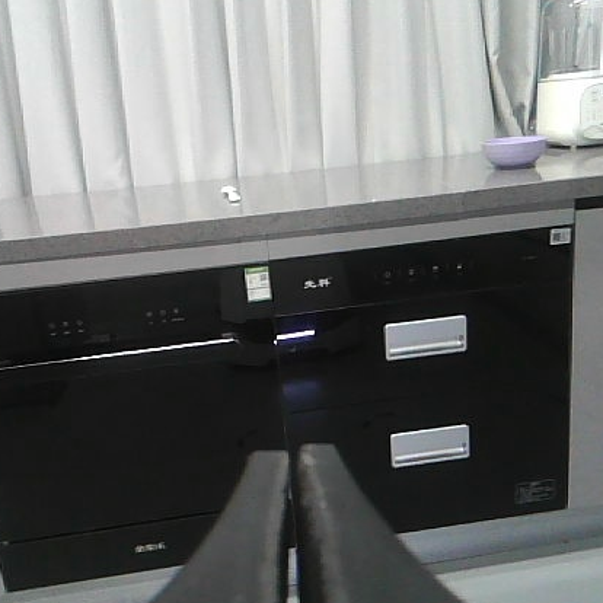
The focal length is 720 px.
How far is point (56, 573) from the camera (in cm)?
145.9
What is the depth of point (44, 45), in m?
1.771
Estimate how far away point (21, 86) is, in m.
1.788
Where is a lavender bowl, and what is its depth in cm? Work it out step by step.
Location: (513, 152)
Edges: (485, 154), (545, 151)
Apparent span = √((545 - 485)² + (154 - 151)²) = 60 px
Physical span ≈ 12.0 cm
Distance = focal length × physical span / apparent span = 720 × 12.0 / 60 = 144.0 cm
